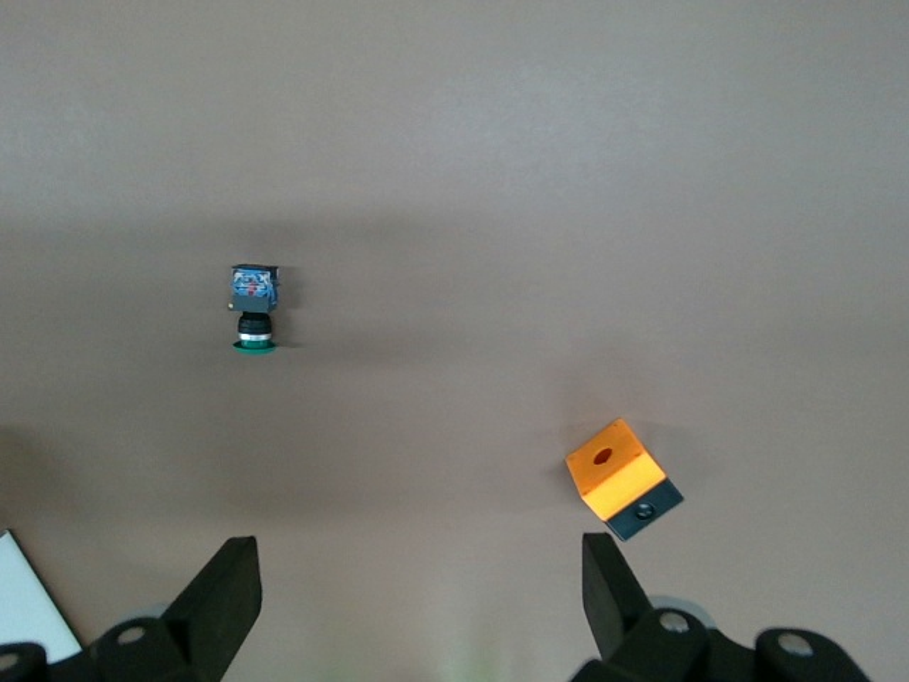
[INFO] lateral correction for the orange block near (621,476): right
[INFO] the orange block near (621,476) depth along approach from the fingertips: 316 mm
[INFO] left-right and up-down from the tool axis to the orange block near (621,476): 160 mm right and 97 mm down
